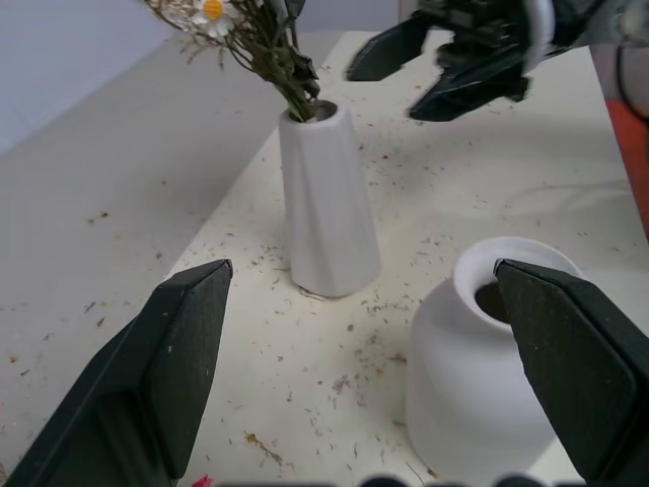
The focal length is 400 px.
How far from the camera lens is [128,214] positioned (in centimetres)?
43.0

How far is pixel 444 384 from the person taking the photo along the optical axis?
159 millimetres

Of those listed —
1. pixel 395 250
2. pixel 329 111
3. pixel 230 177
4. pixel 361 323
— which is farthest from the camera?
pixel 230 177

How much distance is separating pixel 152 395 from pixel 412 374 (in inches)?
5.69

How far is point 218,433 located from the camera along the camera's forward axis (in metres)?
0.254

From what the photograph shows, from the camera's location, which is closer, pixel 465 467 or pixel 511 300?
pixel 511 300

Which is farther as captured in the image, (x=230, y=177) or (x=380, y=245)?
(x=230, y=177)

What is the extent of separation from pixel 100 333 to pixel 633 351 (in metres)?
0.353

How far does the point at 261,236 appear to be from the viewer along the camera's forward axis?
1.242 feet

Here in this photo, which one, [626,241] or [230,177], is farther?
[230,177]

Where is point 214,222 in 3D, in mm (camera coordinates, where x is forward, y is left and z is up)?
(402, 110, 23)

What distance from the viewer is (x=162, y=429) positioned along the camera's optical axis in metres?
0.064

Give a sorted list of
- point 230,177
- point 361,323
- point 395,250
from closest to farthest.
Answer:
point 361,323, point 395,250, point 230,177

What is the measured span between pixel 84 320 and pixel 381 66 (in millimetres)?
313

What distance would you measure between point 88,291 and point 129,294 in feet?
0.140

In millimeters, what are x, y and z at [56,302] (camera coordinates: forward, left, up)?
(353, 239, -51)

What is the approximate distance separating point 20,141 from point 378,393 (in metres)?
0.641

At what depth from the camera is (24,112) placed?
588 millimetres

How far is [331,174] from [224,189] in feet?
0.739

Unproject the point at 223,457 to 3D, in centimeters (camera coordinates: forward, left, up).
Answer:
(24.4, 6.2, -13.1)

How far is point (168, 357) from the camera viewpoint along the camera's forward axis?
66 mm

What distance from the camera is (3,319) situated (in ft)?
1.141

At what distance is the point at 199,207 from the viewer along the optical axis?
0.423 m
